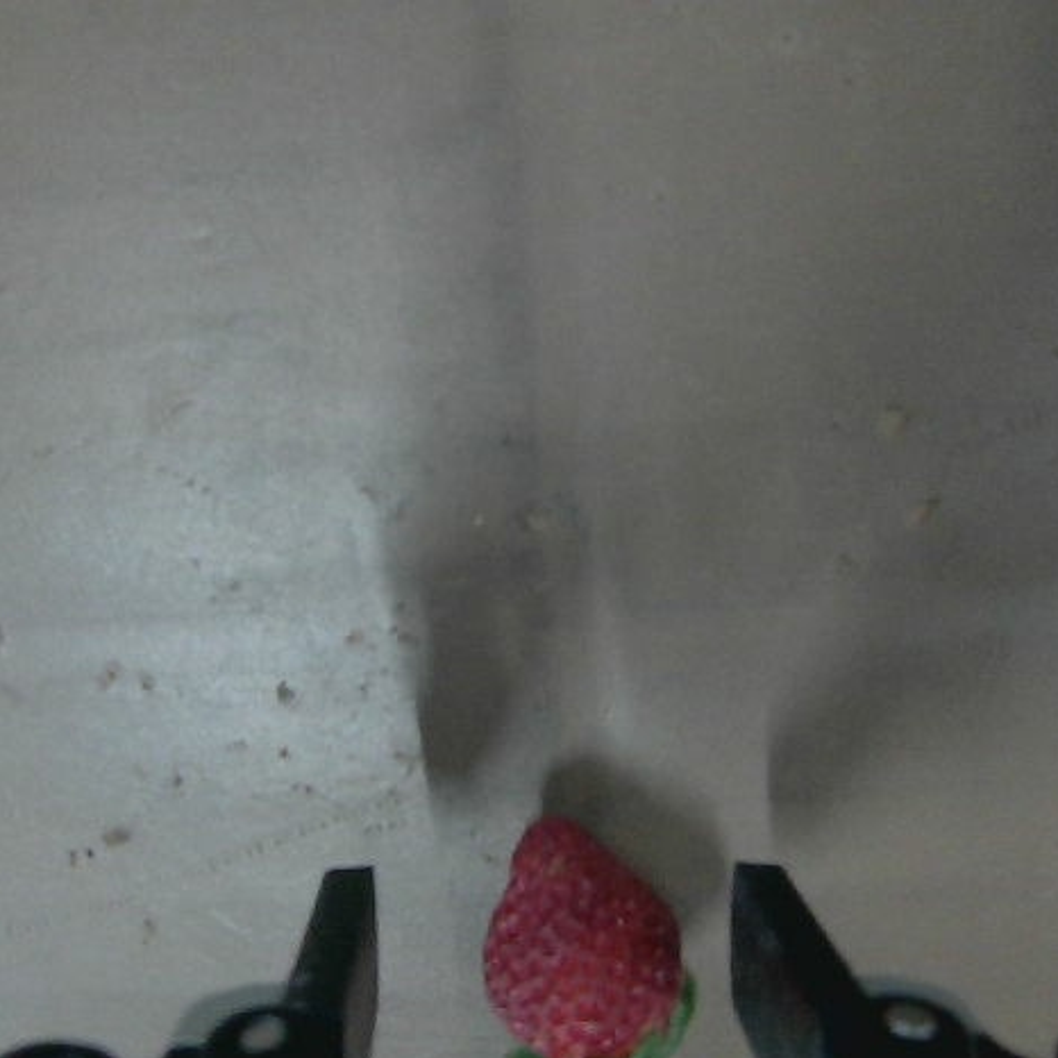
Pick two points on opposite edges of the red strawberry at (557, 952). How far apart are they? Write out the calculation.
Actual size: about 2.9 cm
Endpoints: (484, 969), (677, 925)
Size in pixels = sqrt((677 - 484)^2 + (969 - 925)^2) = 198 px
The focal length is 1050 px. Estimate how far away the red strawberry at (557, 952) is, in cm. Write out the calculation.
Depth = focal length * actual size / size in pixels = 1050 * 2.9 / 198 = 15.4 cm
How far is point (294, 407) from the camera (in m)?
0.150
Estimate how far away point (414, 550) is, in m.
0.155
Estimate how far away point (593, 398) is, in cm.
14.7
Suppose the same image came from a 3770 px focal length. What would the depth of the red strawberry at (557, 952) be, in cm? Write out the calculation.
Depth = focal length * actual size / size in pixels = 3770 * 2.9 / 198 = 55.2 cm
